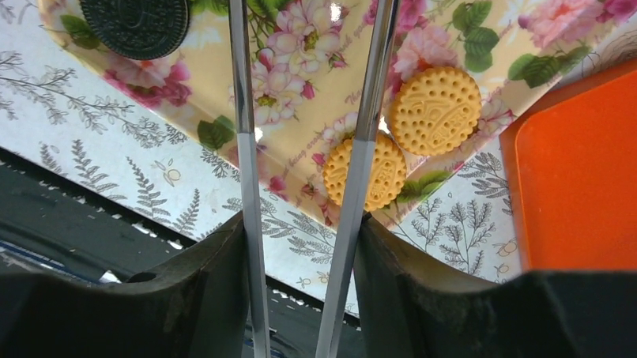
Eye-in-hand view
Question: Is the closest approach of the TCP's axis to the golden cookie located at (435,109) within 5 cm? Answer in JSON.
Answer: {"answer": false}

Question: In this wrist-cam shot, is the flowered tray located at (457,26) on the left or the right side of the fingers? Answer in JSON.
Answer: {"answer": "right"}

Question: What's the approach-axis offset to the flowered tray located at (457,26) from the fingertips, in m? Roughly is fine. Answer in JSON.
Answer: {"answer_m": 0.08}

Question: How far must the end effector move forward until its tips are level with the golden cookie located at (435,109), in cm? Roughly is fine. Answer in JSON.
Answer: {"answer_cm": 6}

